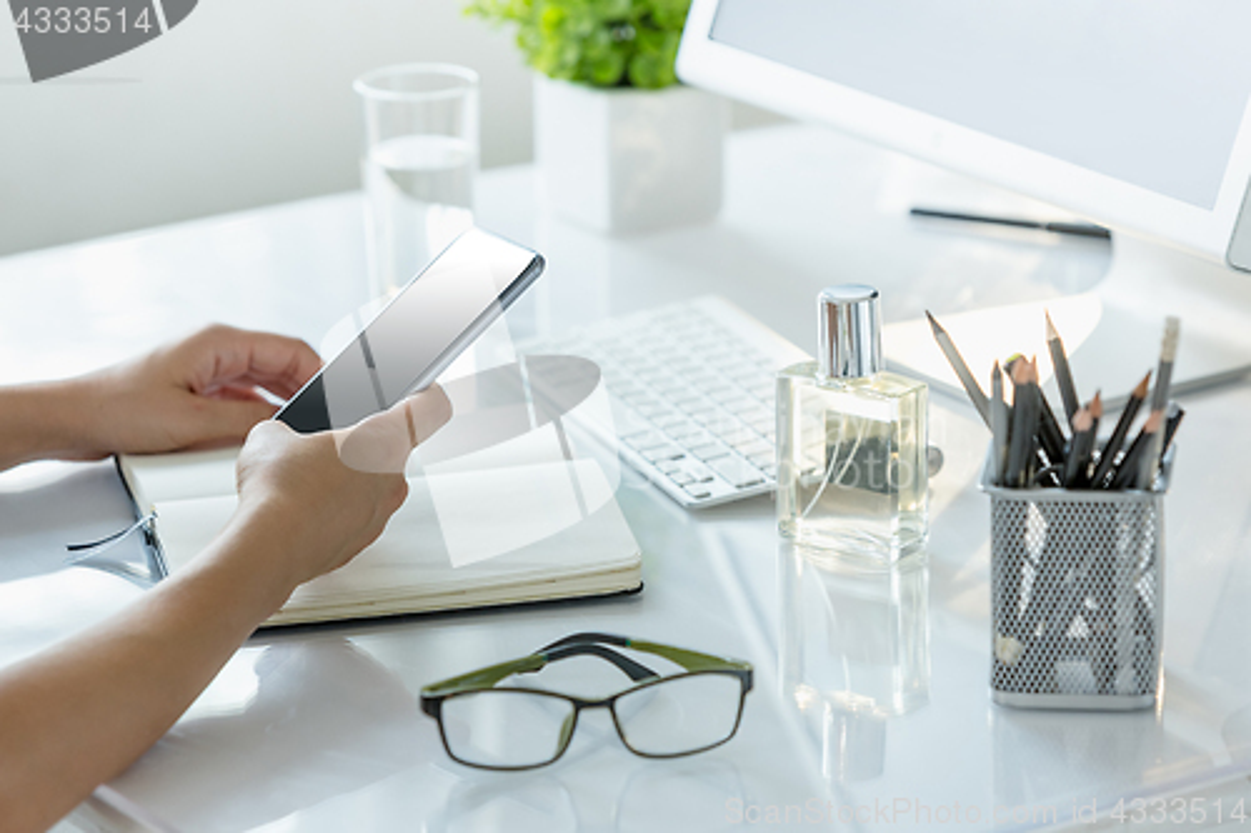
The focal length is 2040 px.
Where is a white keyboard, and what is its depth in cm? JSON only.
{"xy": [689, 396], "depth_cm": 99.1}
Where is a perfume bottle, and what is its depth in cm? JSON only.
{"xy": [851, 441], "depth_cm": 83.6}
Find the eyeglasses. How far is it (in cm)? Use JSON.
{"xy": [554, 716], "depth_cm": 75.8}
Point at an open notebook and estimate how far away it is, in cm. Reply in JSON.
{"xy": [424, 536], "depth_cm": 84.8}
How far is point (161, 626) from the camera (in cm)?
75.1
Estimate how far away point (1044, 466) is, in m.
0.760
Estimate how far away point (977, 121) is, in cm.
97.6
